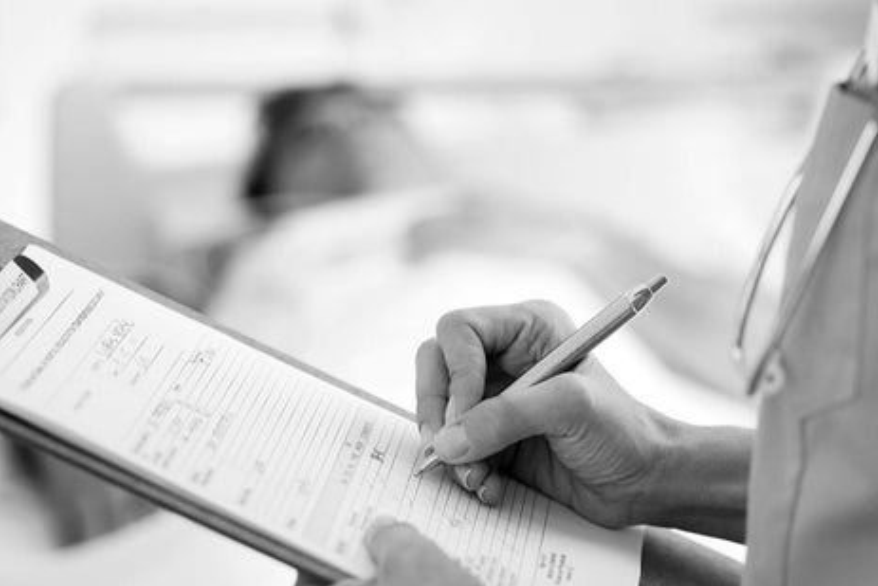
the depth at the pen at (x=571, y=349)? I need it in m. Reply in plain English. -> Looking through the camera, the pen at (x=571, y=349) is about 0.811 meters away.
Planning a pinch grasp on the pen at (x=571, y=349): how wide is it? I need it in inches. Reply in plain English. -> The physical width of the pen at (x=571, y=349) comes out to 0.4 inches.
